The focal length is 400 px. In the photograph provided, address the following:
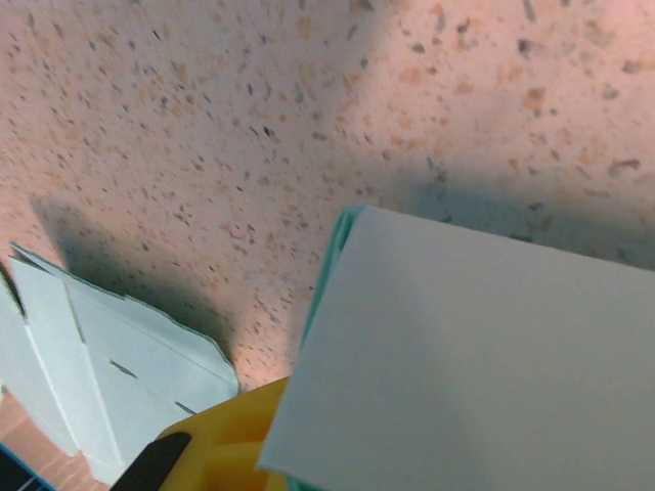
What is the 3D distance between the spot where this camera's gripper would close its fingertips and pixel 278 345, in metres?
0.049

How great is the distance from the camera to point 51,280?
19.4 centimetres

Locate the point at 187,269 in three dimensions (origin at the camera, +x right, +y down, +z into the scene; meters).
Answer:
(-0.050, 0.009, 0.142)

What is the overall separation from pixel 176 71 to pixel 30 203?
11.6 centimetres

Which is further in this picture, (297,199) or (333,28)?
(297,199)

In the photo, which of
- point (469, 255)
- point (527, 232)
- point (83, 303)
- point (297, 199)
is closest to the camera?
point (469, 255)

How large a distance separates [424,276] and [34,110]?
150mm

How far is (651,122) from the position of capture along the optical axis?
64mm

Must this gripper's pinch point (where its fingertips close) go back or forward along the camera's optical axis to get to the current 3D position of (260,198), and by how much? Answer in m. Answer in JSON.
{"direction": "forward", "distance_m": 0.017}

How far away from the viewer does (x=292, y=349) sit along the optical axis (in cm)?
13.6

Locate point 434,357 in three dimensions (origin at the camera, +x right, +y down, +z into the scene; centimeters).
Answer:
(1.4, 1.5, 5.3)

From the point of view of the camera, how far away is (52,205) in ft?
0.534

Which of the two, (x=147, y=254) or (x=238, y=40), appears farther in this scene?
(x=147, y=254)

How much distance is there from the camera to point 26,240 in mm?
190

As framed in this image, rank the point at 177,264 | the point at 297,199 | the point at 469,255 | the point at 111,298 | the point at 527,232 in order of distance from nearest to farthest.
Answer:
1. the point at 469,255
2. the point at 527,232
3. the point at 297,199
4. the point at 177,264
5. the point at 111,298

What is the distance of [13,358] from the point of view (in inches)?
11.18

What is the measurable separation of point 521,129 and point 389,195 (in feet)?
0.100

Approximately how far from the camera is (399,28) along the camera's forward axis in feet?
0.244

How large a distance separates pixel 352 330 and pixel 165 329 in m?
0.128

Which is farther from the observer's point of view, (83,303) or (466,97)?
(83,303)

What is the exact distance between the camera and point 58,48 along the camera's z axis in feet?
0.386

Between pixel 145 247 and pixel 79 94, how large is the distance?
2.14 inches

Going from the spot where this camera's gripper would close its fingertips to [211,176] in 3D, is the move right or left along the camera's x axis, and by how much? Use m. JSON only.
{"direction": "left", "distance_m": 0.035}

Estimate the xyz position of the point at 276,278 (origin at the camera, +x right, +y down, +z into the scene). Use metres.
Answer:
(-0.016, 0.010, 0.123)

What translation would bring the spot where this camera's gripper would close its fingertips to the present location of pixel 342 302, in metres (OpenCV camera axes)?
(0.001, -0.026, -0.035)

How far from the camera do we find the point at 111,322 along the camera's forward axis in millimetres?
185

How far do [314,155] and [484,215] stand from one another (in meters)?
0.041
